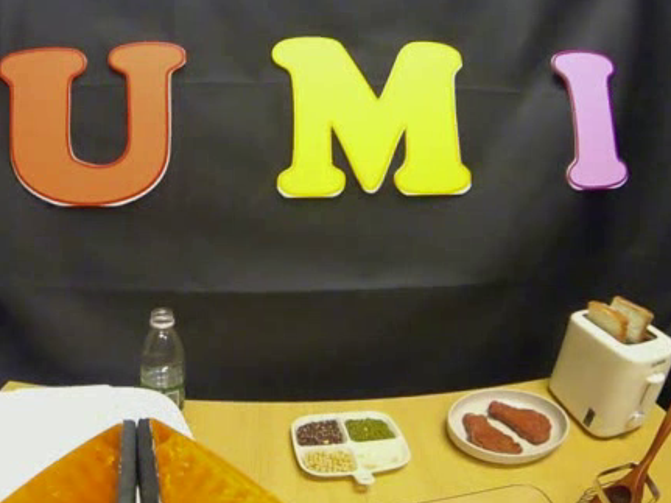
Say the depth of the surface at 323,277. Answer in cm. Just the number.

81.6

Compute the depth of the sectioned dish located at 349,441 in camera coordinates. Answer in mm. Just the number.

633

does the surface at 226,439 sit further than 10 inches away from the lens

Yep.

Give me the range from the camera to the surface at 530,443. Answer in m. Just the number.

0.624

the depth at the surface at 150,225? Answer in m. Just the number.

0.727

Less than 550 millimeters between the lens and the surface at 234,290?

Nope.

